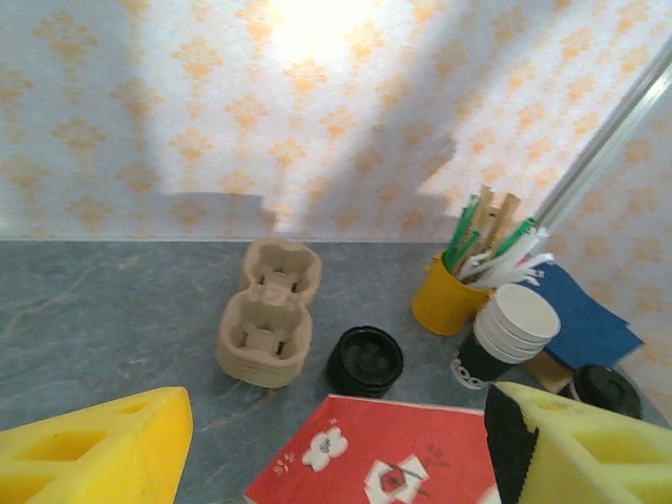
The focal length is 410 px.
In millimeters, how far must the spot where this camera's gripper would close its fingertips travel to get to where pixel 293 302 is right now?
449

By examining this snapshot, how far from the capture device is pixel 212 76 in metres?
0.54

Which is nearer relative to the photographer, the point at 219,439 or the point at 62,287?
the point at 219,439

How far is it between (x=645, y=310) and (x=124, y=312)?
896mm

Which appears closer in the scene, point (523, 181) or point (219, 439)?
point (219, 439)

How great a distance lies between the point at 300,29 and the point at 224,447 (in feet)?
1.71

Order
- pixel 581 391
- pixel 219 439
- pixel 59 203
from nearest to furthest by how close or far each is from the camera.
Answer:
pixel 219 439 → pixel 581 391 → pixel 59 203

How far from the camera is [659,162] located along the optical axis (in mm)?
744

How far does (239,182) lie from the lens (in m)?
0.67

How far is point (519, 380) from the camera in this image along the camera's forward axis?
0.66 meters

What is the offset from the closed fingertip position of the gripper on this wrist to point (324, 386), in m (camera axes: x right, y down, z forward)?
(-0.009, 0.146, 0.465)

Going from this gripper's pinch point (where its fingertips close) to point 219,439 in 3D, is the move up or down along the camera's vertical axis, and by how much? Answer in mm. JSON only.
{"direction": "down", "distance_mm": 180}

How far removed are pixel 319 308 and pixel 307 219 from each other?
0.19m

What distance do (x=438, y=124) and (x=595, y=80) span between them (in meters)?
0.30

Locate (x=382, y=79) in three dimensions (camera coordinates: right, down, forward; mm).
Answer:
(77, -258, 611)

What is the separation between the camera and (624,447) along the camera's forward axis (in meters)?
0.07

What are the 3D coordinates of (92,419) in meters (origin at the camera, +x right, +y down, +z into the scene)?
(-0.043, 0.030, 0.074)

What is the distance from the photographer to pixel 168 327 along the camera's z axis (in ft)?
1.83

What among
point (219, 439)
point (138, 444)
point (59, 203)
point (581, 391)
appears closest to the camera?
point (138, 444)

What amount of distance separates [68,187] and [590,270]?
3.199ft

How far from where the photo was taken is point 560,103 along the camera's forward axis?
2.423ft

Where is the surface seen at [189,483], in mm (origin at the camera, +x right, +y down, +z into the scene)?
(-149, 244, 433)

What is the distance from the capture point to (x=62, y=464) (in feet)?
0.20

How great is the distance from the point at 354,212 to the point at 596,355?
46.9 cm

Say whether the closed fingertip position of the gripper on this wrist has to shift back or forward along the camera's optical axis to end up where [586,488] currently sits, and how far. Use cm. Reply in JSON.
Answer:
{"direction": "back", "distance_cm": 3.7}

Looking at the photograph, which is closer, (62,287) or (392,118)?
(62,287)

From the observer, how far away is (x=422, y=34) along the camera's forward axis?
57.7cm
